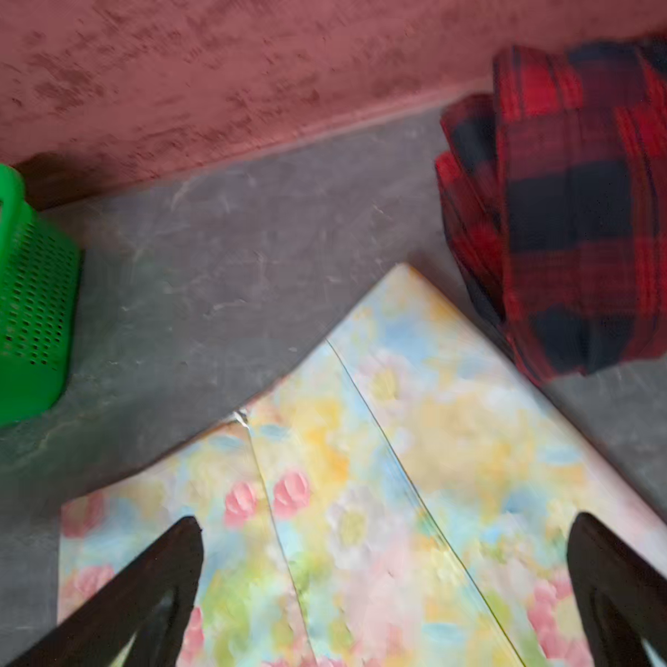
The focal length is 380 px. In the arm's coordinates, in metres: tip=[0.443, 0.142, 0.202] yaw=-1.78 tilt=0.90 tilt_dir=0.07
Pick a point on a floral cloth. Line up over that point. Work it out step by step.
Floral cloth: at (387, 494)
Spot straight below the gripper: (461, 507)
Gap right in the image ≈ -0.050 m
Gap up in the image ≈ 0.008 m
Image right, in the arm's axes = (cos(yaw), sin(yaw)) = (cos(-1.78), sin(-1.78)) = (-0.208, -0.978)
Image up, in the arm's axes = (-sin(yaw), cos(yaw)) = (0.978, -0.208)
Move = gap right · image right + gap up · image up = -0.050 · (-0.208, -0.978) + 0.008 · (0.978, -0.208) = (0.018, 0.047) m
New position = tip + move = (0.443, 0.142) + (0.018, 0.047) = (0.461, 0.189) m
Distance to move = √(0.018² + 0.047²) = 0.050 m
Lined up already (within 0.02 m)? 0.050 ≥ 0.02, so no
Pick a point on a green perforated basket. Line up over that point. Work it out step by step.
Green perforated basket: at (9, 385)
Spot straight below the gripper: (461, 507)
Gap right in the image ≈ -0.385 m
Gap up in the image ≈ 0.092 m
Image right, in the arm's axes = (cos(yaw), sin(yaw)) = (cos(-1.78), sin(-1.78)) = (-0.208, -0.978)
Image up, in the arm's axes = (-sin(yaw), cos(yaw)) = (0.978, -0.208)
Move = gap right · image right + gap up · image up = -0.385 · (-0.208, -0.978) + 0.092 · (0.978, -0.208) = (0.170, 0.357) m
New position = tip + move = (0.443, 0.142) + (0.170, 0.357) = (0.613, 0.499) m
Distance to move = √(0.170² + 0.357²) = 0.395 m
Lined up already (within 0.02 m)? 0.395 ≥ 0.02, so no
